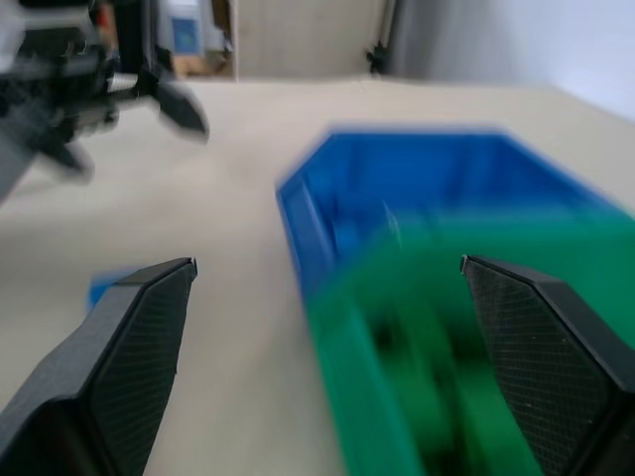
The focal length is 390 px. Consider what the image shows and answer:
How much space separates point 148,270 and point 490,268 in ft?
0.257

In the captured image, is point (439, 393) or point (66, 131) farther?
point (66, 131)

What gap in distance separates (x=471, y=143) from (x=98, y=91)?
0.868 feet

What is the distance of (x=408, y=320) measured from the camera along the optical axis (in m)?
0.179

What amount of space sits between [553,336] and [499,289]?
20 millimetres

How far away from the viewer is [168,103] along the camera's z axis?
0.295 metres

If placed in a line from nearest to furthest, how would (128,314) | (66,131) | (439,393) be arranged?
(128,314) < (439,393) < (66,131)

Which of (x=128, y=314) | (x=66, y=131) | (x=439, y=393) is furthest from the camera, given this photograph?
(x=66, y=131)

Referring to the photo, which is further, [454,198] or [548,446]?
[454,198]

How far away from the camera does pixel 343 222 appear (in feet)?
0.961

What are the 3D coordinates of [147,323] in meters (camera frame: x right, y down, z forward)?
(-0.031, 0.016, 0.072)

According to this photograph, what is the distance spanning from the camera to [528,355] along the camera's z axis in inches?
2.90

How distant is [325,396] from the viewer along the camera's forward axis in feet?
0.630

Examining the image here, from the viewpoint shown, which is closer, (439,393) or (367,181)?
(439,393)

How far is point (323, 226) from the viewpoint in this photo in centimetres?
22.7

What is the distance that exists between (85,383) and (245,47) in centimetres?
113.9

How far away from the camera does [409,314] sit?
0.584 feet

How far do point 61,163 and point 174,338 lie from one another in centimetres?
19.7

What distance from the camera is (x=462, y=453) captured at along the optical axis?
0.149 meters

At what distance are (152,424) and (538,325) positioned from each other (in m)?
0.074

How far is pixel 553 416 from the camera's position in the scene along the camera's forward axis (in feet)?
0.224

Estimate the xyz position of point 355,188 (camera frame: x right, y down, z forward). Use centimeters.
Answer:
(3.2, -3.6, 28.8)

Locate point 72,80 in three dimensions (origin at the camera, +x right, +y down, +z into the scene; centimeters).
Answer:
(-15.4, -10.1, 24.9)
